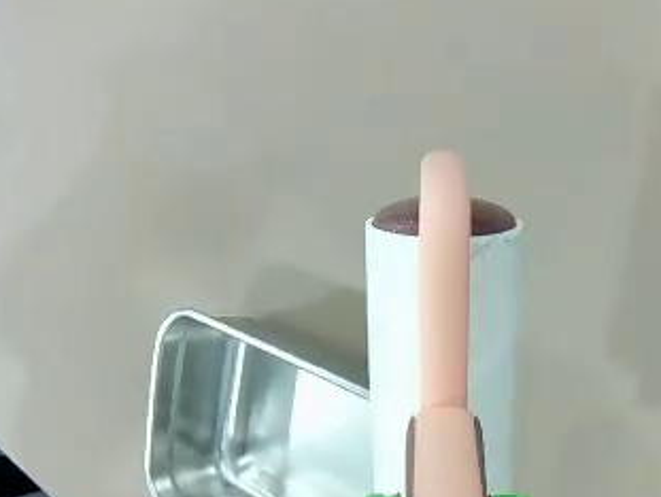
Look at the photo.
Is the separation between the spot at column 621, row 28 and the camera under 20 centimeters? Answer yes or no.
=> No
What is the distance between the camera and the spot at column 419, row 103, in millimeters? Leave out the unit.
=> 382
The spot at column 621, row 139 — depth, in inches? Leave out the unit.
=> 12.3
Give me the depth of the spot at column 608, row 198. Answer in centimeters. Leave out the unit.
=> 31.6
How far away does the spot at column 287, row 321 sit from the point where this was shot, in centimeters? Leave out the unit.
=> 43.8
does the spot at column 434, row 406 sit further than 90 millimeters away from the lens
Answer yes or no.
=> Yes
